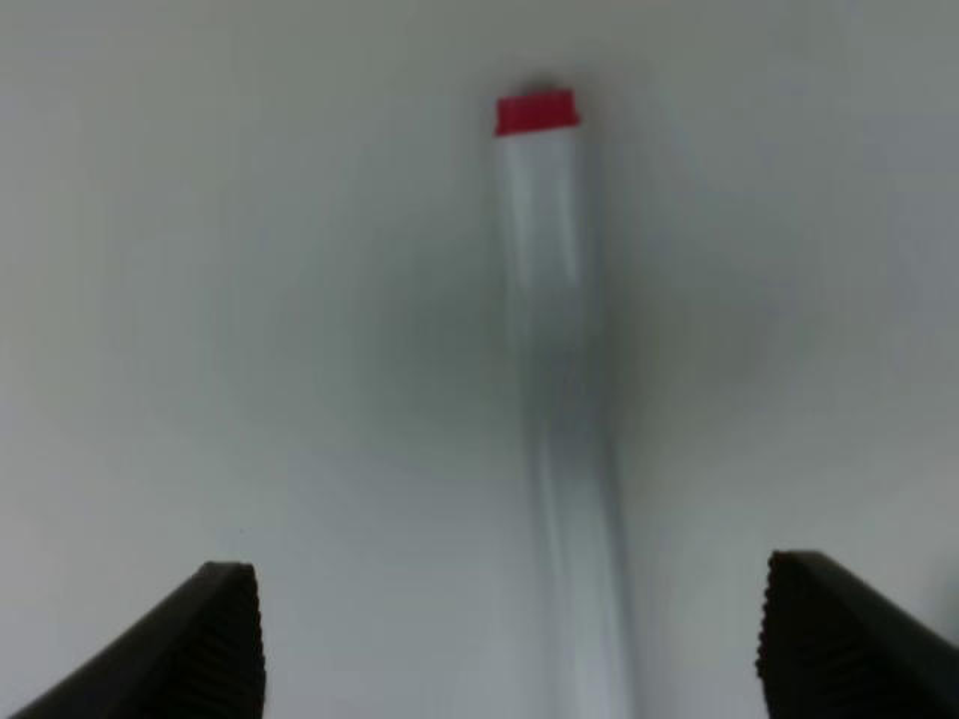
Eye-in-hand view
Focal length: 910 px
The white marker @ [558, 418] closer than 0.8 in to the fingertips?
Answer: No.
